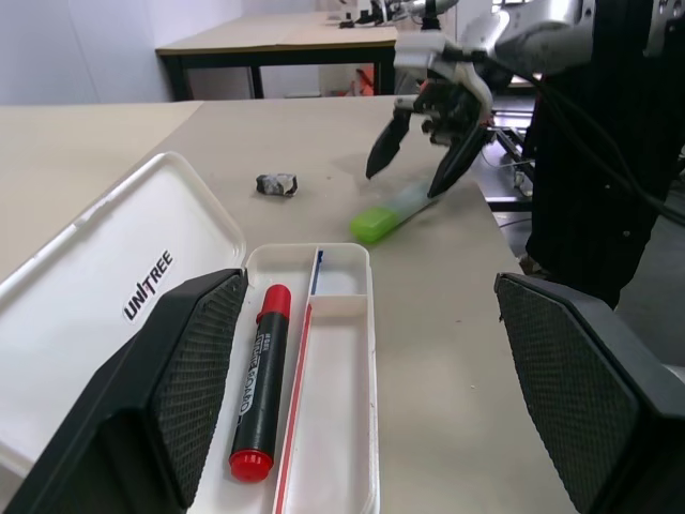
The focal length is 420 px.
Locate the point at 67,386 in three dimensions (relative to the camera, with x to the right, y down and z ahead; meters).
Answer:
(-0.092, 0.042, 0.140)

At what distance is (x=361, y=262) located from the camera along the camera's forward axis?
0.30 m

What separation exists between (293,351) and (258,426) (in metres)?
0.06

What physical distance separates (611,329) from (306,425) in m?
0.16

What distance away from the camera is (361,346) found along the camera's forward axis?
242 millimetres

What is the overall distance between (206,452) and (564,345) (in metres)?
0.07

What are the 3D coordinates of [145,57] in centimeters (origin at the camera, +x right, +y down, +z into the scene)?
(-49.8, -51.2, 105.4)

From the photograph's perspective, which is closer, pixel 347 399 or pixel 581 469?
pixel 581 469

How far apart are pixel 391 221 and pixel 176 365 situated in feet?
0.93

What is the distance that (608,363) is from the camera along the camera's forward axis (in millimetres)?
63

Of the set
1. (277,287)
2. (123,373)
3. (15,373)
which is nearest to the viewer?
(123,373)

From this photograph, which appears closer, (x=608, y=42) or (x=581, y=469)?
(x=581, y=469)

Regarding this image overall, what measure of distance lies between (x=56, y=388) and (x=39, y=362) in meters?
0.01

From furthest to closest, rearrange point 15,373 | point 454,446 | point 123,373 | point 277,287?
point 277,287 > point 454,446 > point 15,373 > point 123,373

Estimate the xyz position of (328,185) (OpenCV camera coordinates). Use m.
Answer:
(-0.015, -0.075, 0.429)

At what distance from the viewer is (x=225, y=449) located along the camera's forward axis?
0.640ft

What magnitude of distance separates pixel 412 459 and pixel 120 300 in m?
0.14

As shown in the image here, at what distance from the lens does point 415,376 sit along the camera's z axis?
222 millimetres

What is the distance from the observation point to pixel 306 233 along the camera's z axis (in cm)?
35.2

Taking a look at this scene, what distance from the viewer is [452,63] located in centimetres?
32.1

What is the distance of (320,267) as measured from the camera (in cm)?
30.8

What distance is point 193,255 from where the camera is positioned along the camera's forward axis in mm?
236

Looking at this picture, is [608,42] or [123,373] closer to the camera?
[123,373]
